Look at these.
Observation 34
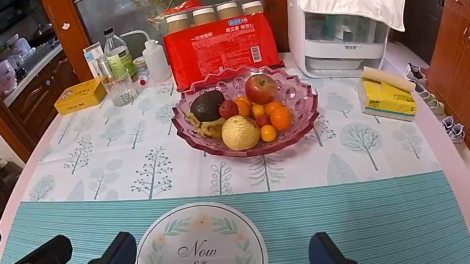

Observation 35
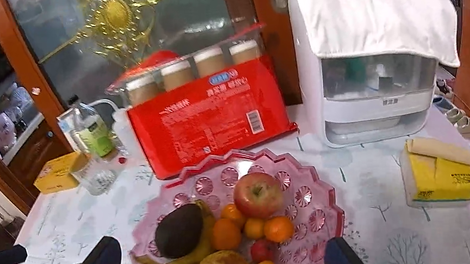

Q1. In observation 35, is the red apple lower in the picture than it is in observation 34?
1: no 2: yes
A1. 2

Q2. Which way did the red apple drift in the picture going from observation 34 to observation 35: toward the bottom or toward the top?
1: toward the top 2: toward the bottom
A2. 2

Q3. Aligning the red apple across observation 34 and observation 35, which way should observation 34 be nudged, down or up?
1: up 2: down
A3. 2

